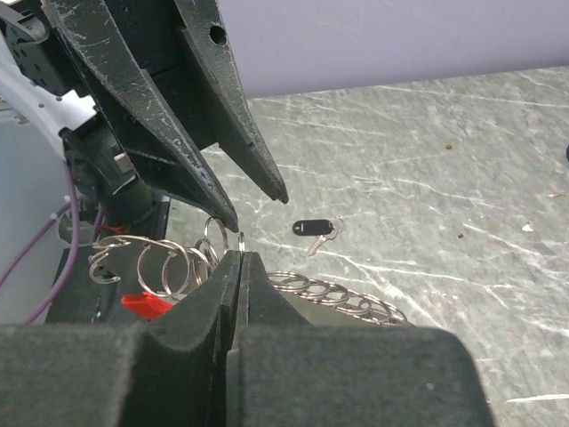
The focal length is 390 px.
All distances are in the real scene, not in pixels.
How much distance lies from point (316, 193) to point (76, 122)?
0.300 m

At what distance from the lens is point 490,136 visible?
1.880 feet

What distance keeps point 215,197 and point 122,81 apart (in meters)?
0.064

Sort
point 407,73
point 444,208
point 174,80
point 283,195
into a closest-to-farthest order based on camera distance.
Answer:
point 283,195, point 174,80, point 444,208, point 407,73

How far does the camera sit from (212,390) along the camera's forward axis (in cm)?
5.5

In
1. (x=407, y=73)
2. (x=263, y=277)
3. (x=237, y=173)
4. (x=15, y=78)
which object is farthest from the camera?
(x=407, y=73)

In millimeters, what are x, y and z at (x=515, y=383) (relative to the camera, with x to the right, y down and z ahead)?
(205, 152, 357)

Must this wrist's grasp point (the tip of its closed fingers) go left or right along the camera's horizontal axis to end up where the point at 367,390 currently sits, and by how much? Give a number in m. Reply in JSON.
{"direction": "right", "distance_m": 0.023}

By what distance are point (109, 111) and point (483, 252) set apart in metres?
0.417

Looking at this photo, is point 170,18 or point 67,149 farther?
point 67,149

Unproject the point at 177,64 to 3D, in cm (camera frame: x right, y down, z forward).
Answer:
(-5.4, -7.5, 19.1)

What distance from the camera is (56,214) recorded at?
0.502 meters

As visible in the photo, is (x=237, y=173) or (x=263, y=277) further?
(x=237, y=173)

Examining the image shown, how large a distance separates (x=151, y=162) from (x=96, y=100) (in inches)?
1.54

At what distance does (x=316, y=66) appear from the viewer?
2.243 ft

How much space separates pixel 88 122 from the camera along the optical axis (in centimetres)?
39.3

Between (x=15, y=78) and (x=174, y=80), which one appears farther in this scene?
(x=15, y=78)

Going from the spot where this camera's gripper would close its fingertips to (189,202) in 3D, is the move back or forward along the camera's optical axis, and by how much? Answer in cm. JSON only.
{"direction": "forward", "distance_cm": 4.1}

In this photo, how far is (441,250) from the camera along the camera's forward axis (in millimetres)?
451

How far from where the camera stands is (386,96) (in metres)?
0.652

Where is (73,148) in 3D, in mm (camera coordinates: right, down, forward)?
(-220, -68, 386)

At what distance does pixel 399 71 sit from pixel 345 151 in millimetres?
246

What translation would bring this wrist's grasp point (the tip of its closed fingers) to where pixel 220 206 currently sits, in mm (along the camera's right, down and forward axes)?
(-11, -21, 12)

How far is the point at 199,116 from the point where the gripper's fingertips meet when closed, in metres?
0.096

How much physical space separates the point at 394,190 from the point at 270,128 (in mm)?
219

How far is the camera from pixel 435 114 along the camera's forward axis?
24.16 inches

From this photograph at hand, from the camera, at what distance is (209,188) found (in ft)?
0.528
